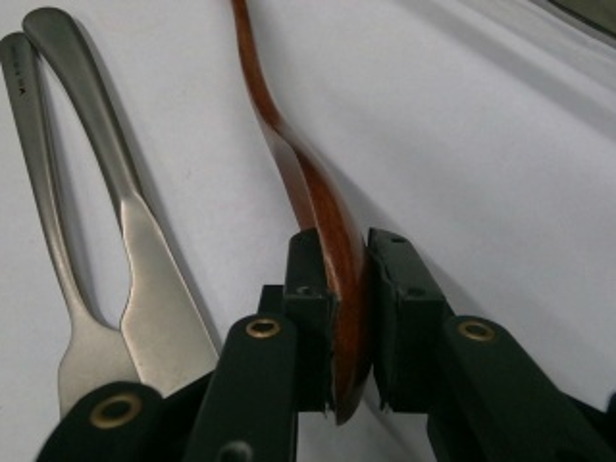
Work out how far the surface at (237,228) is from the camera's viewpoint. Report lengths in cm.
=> 12.2 centimeters
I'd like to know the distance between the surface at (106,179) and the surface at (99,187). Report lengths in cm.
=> 0.5 centimeters
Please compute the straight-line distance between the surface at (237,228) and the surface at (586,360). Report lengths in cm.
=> 9.5 centimeters
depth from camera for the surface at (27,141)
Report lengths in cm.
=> 14.0 centimeters
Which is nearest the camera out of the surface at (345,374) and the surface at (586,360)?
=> The surface at (345,374)
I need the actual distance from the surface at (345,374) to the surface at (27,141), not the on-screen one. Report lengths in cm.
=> 13.2 centimeters
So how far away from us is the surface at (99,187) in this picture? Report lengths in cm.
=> 13.3 centimeters
